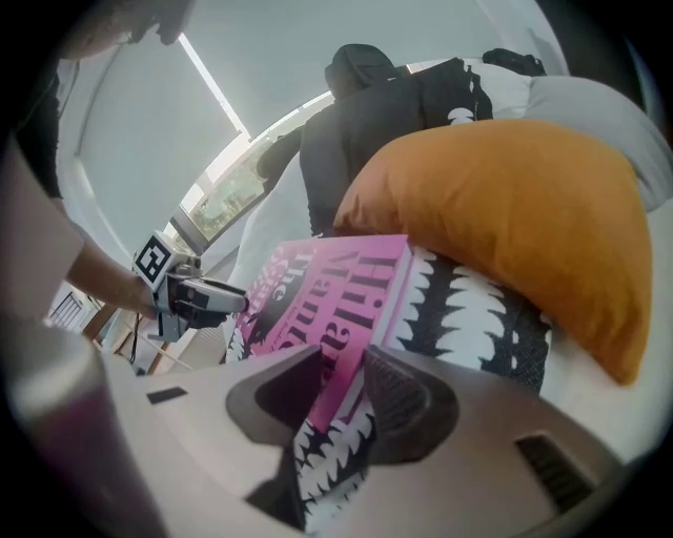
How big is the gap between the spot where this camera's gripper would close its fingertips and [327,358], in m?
0.02

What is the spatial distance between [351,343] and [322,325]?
0.03 metres

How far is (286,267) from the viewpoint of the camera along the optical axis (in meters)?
0.18

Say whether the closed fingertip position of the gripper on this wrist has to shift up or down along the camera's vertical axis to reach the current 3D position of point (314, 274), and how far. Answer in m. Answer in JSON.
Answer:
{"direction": "up", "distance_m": 0.046}

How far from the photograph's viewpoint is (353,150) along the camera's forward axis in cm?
30.4

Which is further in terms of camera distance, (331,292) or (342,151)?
(342,151)

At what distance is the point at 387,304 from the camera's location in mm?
110

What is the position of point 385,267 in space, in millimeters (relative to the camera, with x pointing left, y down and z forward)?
(-35, 0, 119)

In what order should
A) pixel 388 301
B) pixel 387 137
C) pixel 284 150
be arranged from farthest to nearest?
1. pixel 284 150
2. pixel 387 137
3. pixel 388 301

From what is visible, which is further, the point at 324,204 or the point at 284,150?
the point at 284,150

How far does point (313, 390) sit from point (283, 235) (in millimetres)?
373

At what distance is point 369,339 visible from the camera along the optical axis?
0.337 ft

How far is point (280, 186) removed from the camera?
41.7cm

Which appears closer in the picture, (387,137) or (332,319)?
(332,319)

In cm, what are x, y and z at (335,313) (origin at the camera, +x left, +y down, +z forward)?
(0.3, 3.7, 12.1)

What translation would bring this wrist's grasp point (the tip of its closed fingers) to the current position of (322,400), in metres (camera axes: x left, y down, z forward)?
(0.006, 0.046, -0.010)

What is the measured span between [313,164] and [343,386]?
420 mm

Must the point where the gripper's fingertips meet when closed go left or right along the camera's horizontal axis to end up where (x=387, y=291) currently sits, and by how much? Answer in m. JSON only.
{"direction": "right", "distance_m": 0.041}

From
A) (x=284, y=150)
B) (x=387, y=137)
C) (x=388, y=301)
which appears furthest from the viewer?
(x=284, y=150)

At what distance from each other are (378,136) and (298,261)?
0.32 m

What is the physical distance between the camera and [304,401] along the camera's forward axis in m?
0.08

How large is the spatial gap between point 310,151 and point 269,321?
39.0 centimetres

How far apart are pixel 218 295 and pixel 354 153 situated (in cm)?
37.2

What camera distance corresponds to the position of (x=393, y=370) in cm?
7.0

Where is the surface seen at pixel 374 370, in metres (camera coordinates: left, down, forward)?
(-0.021, 0.064, 0.086)

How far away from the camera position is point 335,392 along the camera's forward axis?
0.315ft

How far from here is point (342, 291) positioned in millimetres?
126
